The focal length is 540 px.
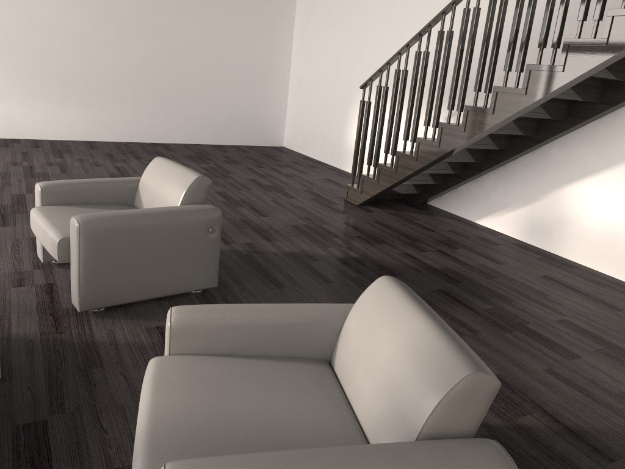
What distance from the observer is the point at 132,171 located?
21.2 feet

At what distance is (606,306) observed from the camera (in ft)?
12.5

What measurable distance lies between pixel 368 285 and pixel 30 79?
6371mm

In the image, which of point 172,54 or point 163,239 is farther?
point 172,54

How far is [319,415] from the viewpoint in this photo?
161cm

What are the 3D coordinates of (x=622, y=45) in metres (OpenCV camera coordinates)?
(1.91, -1.03, 3.33)

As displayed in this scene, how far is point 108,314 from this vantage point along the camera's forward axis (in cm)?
293

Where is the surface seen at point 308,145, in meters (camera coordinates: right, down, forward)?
(-0.07, -1.13, 9.00)

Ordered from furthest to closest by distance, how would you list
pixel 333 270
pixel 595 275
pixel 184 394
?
pixel 595 275 > pixel 333 270 > pixel 184 394

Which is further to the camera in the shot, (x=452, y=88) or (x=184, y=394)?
(x=452, y=88)

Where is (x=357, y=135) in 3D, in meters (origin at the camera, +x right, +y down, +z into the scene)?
(0.50, -0.85, 5.93)

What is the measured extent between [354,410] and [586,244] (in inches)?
147

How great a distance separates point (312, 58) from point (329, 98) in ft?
2.96

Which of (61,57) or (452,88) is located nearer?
(452,88)

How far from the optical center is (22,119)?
776 cm

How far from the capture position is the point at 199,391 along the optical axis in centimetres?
163

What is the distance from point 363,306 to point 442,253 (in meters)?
2.89

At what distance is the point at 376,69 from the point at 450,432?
6414mm

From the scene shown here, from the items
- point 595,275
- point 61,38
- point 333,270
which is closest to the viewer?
point 333,270

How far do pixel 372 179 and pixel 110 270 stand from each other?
3363 mm

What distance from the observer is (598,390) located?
8.82ft

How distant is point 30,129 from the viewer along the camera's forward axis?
7847 millimetres

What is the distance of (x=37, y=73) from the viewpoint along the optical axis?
7.69 meters
